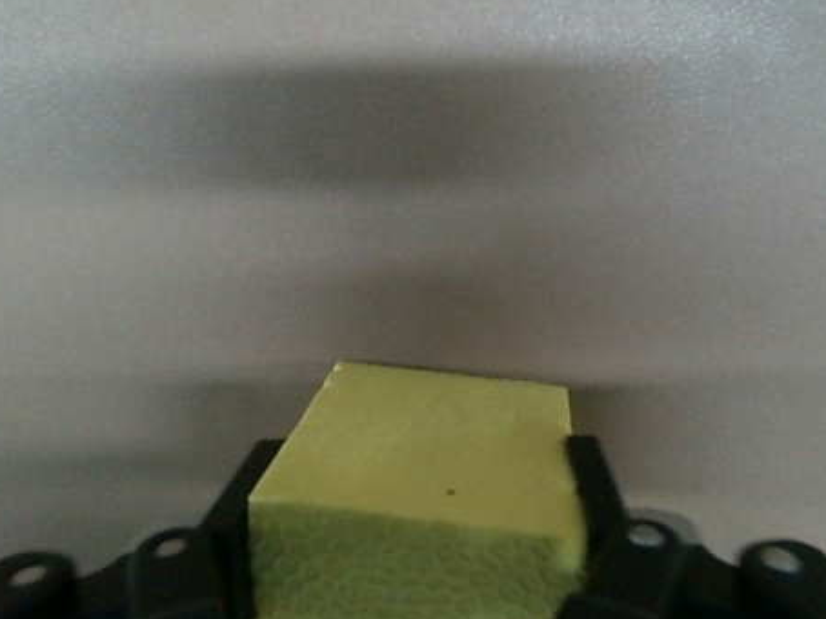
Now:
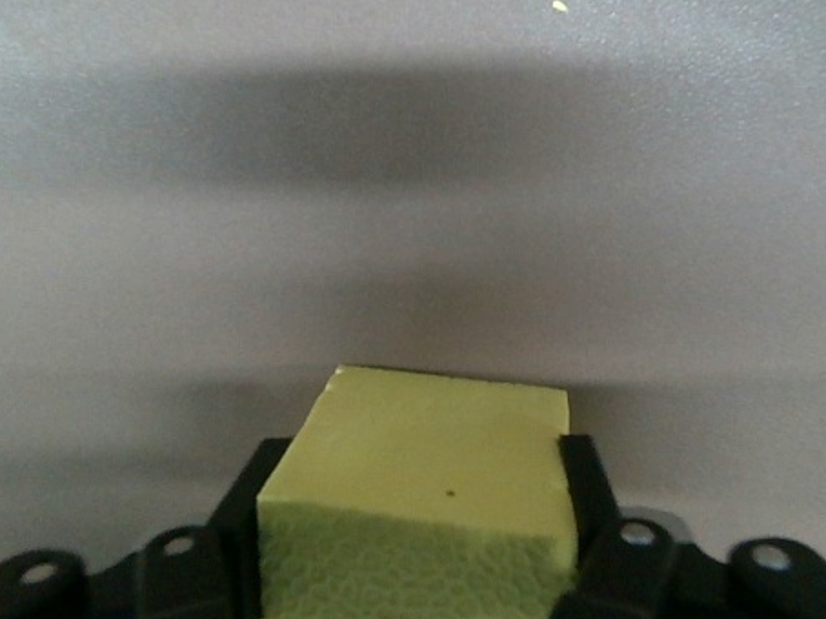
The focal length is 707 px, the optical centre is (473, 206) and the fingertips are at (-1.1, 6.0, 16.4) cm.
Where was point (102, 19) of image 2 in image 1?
[96, 19]
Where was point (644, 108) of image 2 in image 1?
[604, 85]
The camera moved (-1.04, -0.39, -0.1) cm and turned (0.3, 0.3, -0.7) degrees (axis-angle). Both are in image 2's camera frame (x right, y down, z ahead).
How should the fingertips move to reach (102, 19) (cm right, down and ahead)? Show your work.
Match in image 1: (96, 19)
Lens distortion: small
With the camera's turn undone = (96, 19) rotated by (-0.3, -0.3, 0.7) degrees = (94, 18)
Shift in x = 94 - 102 = -8 px, too small to triangulate
Estimated depth ≈ 17.1 cm
Right of the camera = (x - centre x) * depth / focal length = (102 - 473) * 17.1 / 707 = -9.0 cm
Down from the camera = (y - centre y) * depth / focal length = (19 - 206) * 17.1 / 707 = -4.5 cm
Offset = (right, down, depth) - fingertips = (-9.0, -4.5, 17.1) - (-1.1, 6.0, 16.4) = (-7.9, -10.5, 0.7) cm
Is that point where the fingertips would close? no
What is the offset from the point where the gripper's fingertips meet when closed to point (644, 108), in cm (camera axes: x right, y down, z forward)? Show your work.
Match in image 1: (604, 85)
Lens distortion: small
With the camera's turn undone = (604, 85) rotated by (-0.3, -0.3, 0.7) degrees = (602, 91)
Shift in x = 602 - 644 = -42 px
Pixels from centre = 602 - 473 = 129 px
Depth = (focal length * move right - pixels from centre * move ahead) / shift = (707 * (-1.04) - 129 * (-0.1)) / (-42) = (-735.28 - (-12.9)) / (-42) = -722.38 / (-42) = 17.2 cm
Right of the camera = (x - centre x) * depth / focal length = (644 - 473) * 17.2 / 707 = 4.2 cm
Down from the camera = (y - centre y) * depth / focal length = (108 - 206) * 17.2 / 707 = -2.4 cm
Offset = (right, down, depth) - fingertips = (4.2, -2.4, 17.2) - (-1.1, 6.0, 16.4) = (5.3, -8.4, 0.8) cm
Is that point where the fingertips would close? no
